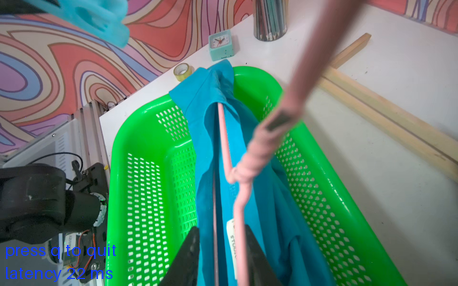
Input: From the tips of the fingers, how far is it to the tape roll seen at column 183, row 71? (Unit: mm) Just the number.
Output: 414
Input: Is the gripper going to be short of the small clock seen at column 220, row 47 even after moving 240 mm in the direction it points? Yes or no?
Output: yes
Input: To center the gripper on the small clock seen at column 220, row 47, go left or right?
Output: left
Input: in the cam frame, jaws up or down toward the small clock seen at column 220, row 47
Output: up
